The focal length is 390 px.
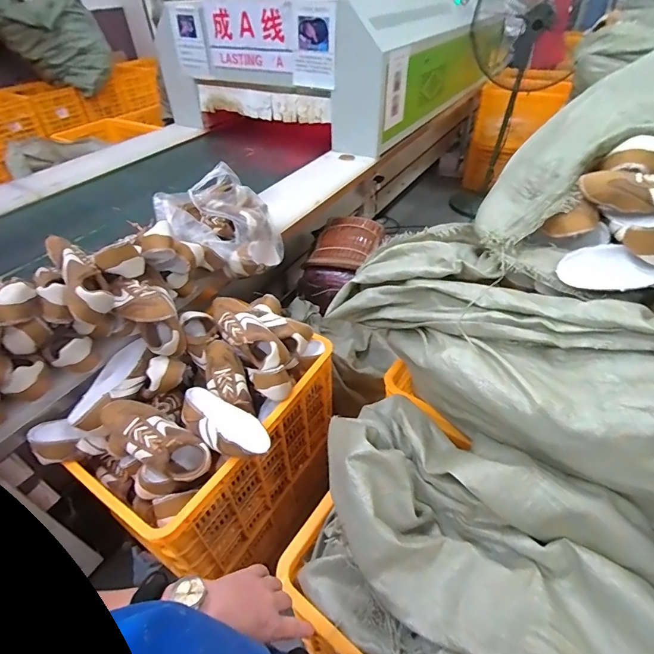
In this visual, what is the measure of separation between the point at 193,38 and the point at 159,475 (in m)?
1.956

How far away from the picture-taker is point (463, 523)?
2.007 feet

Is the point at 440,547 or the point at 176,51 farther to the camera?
the point at 176,51

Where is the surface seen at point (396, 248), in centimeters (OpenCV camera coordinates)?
(14.4, -16.4, 81.1)

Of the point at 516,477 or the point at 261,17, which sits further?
the point at 261,17

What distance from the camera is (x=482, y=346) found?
600mm

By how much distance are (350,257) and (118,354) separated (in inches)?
33.89

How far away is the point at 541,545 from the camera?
543 millimetres

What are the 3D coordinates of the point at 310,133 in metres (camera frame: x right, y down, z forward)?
(-0.082, -0.931, 1.872)

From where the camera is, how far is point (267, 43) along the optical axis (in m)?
1.729

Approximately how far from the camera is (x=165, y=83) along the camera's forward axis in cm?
206.3

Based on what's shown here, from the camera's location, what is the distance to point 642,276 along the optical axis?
22.25 inches

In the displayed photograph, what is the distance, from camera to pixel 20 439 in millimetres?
803

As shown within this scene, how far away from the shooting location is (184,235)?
3.387ft

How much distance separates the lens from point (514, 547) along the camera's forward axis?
21.72 inches

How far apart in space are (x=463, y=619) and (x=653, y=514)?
0.985ft

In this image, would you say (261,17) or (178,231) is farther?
(261,17)

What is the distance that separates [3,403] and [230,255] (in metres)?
0.582

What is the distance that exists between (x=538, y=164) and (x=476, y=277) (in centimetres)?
24.8

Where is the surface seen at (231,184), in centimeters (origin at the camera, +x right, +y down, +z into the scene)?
(-28.5, -42.6, 116.3)

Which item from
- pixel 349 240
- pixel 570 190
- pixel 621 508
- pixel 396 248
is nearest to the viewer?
pixel 621 508

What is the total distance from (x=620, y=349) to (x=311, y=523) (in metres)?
0.539

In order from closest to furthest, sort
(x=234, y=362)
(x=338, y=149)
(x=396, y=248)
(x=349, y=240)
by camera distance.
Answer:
1. (x=396, y=248)
2. (x=234, y=362)
3. (x=349, y=240)
4. (x=338, y=149)
